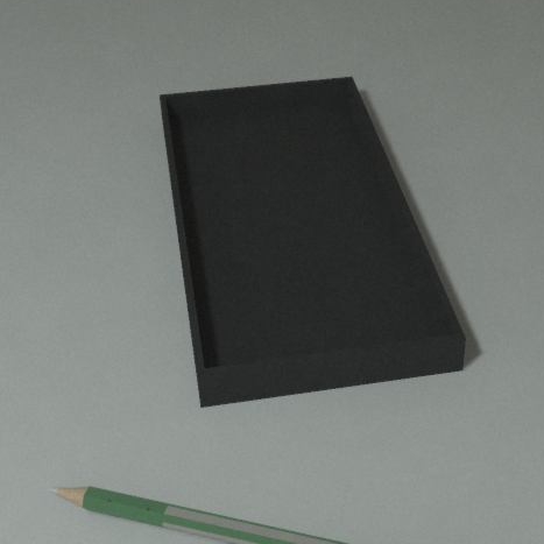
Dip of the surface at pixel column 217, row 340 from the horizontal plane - 0 deg
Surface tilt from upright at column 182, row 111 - 0 deg
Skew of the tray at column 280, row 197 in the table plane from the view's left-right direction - 82 deg
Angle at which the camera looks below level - 38 deg
